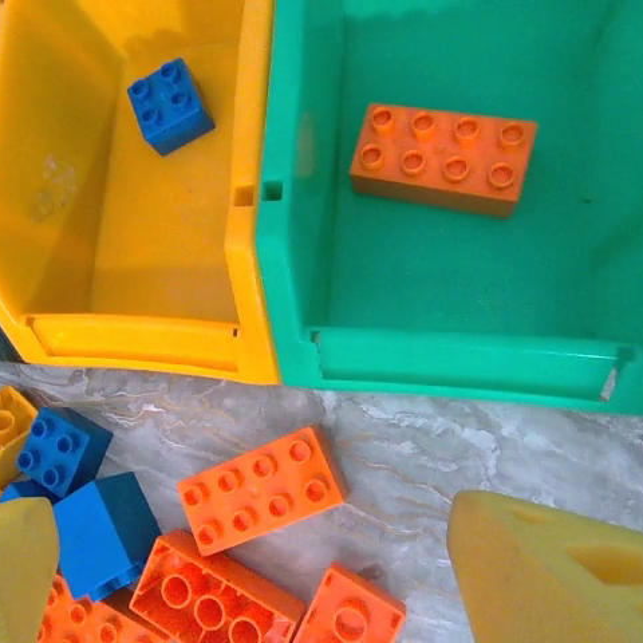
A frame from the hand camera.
If x were measured leftward from the right edge, which of the green bin at pixel (541, 307) and the image centre would have the higher x, the object or the centre? Return JSON. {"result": "the centre"}
Which direction, right or left, do you sweep the small square blue brick at pixel (64, 449) to get it closer to the gripper, as the camera sees it? Return JSON. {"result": "right"}
Quick one, camera's view: which side of the small square blue brick at pixel (64, 449) is closer to the gripper, left or right? Return JSON. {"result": "right"}
Which side edge of the image, right or left, would the yellow bin at pixel (106, 251) reach first if pushed sideways along the shortest route out? Return JSON. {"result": "left"}
